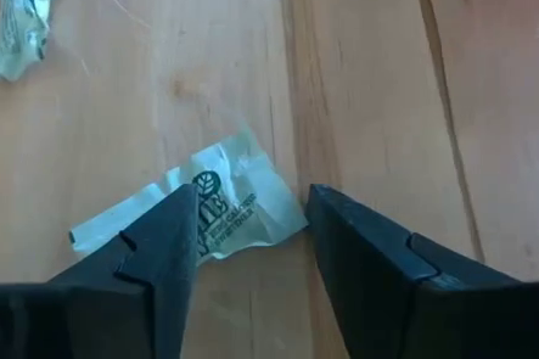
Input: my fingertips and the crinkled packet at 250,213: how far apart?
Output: Looks like 5 mm.
